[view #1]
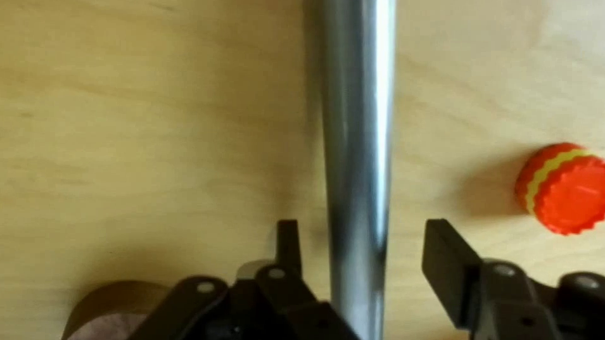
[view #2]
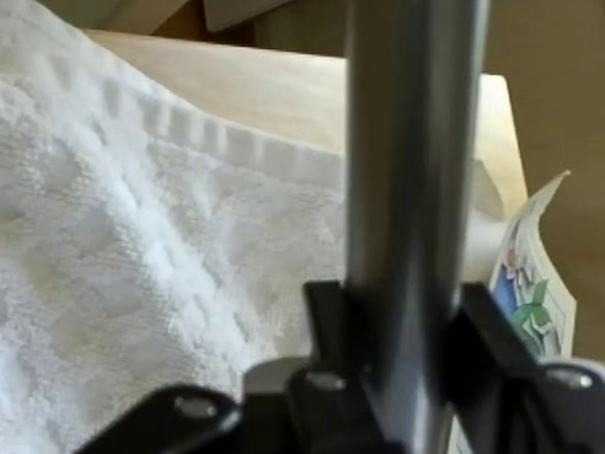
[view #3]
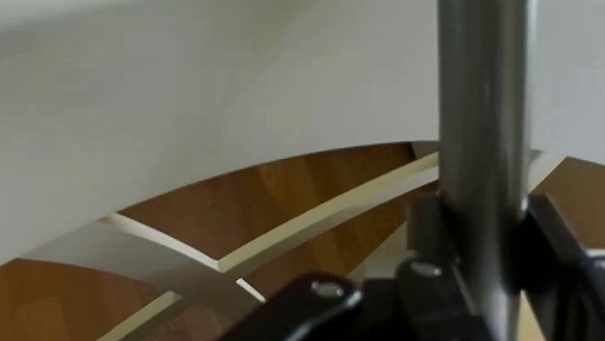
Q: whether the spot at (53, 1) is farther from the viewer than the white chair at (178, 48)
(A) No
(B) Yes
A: (A)
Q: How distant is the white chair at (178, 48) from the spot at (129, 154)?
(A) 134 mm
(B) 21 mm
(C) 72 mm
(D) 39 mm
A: (D)
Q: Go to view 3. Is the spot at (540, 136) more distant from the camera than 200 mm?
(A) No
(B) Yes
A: (B)
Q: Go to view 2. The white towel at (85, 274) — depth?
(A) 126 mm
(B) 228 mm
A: (B)
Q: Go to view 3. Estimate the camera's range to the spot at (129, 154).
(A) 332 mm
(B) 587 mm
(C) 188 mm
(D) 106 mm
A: (C)
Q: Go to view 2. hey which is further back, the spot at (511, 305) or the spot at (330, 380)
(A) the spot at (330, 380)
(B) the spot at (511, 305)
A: (B)
